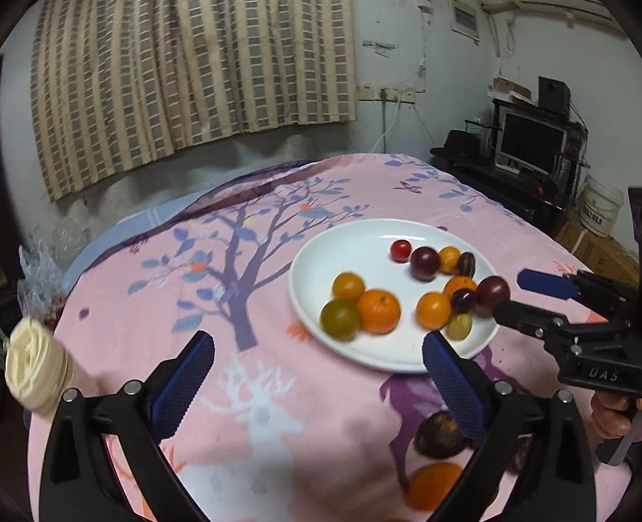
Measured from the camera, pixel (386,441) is 0.166 m away.
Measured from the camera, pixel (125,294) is 0.308 m away.
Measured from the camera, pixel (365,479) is 0.141 m away.
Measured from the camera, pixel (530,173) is 0.970 m away.
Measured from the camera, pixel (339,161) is 0.663 m away.
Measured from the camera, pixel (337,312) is 0.226 m away.
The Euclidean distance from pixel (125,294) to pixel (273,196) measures 0.370 m.
